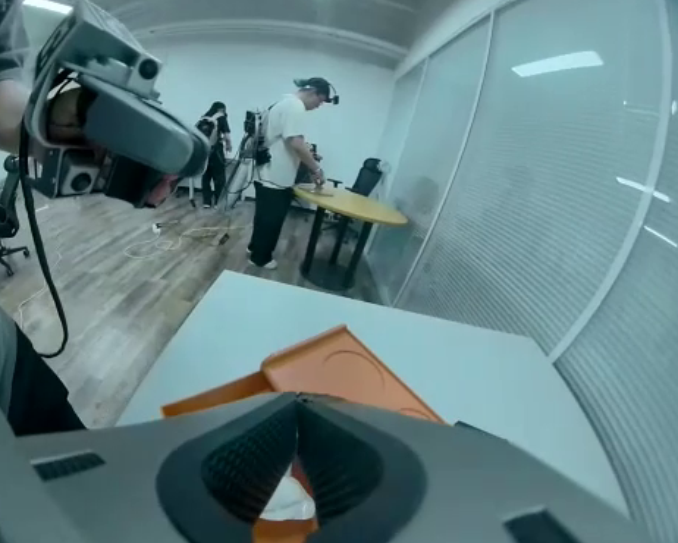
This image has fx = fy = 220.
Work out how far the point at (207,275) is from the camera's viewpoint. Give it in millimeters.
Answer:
It's roughly 1648 mm from the lens.
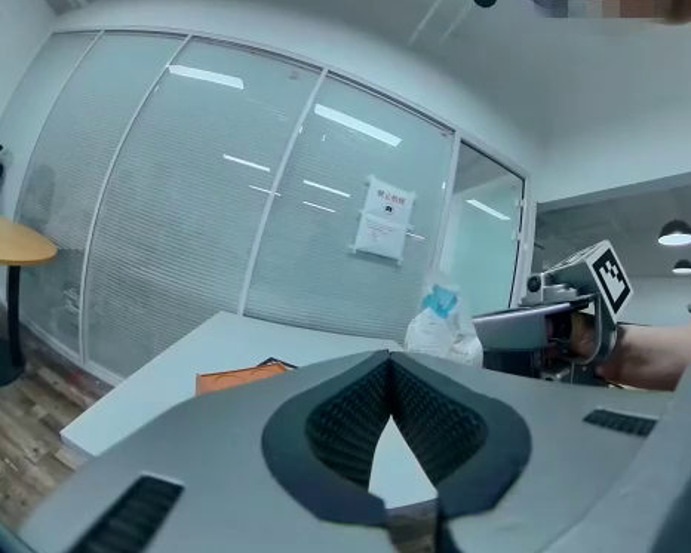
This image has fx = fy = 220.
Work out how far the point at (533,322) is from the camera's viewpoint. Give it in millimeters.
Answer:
It's roughly 135 mm from the lens.
